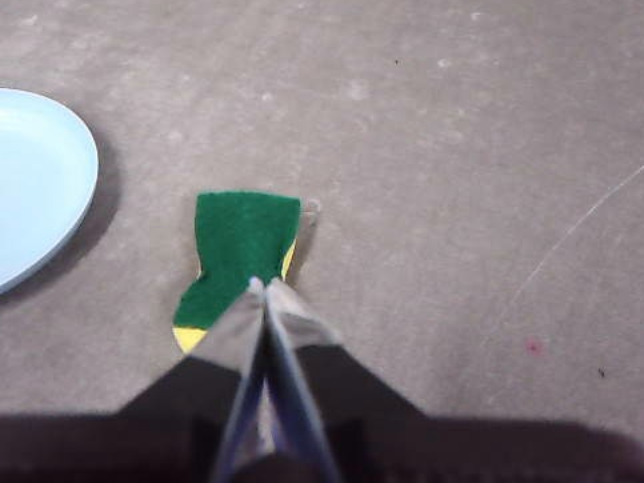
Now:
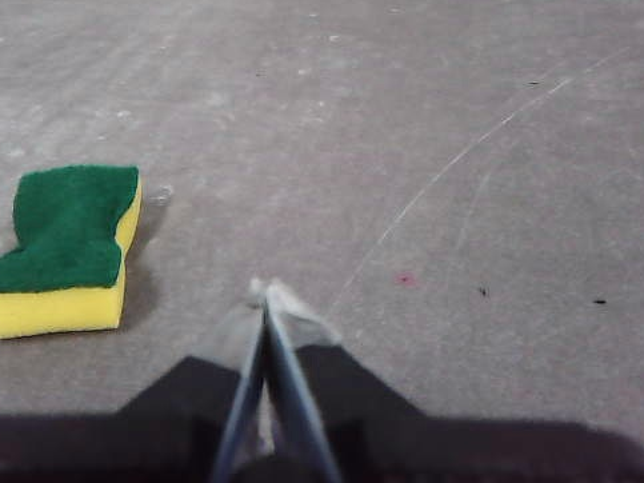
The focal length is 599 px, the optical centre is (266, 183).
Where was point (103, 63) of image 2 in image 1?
[242, 22]
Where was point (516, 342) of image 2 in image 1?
[625, 431]
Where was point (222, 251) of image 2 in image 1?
[369, 287]
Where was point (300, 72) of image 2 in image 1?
[440, 64]
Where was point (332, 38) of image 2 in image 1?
[474, 16]
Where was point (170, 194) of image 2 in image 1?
[318, 210]
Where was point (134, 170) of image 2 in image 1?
[296, 201]
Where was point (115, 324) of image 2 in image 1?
hidden
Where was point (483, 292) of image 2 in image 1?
[602, 374]
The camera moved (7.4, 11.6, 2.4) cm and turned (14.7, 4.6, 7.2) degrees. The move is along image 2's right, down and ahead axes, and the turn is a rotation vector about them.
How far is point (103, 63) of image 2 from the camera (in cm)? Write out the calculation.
In image 1: (242, 22)
Lens distortion: small
Corrected for the turn = (242, 22) rotated by (-14.7, -4.6, -7.2) degrees = (185, 186)
Disparity in y = 186 − 63 = 123 px
Pixels from centre = 186 − 183 = 3 px
Depth = (focal length × move down − pixels from centre × move ahead) ÷ disparity = (599 × 11.6 − 3 × 2.4) ÷ 123 = (6948.4 − 7.2) ÷ 123 = 6941.2 ÷ 123 = 56.4 cm
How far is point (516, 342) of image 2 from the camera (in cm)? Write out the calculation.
In image 1: (625, 431)
Lens distortion: small
Corrected for the turn = (625, 431) rotated by (-14.7, -4.6, -7.2) degrees = (648, 566)
Disparity in y = 566 − 342 = 224 px
Pixels from centre = 566 − 183 = 383 px
Depth = (focal length × move down − pixels from centre × move ahead) ÷ disparity = (599 × 11.6 − 383 × 2.4) ÷ 224 = (6948.4 − 919.2) ÷ 224 = 6029.2 ÷ 224 = 26.9 cm
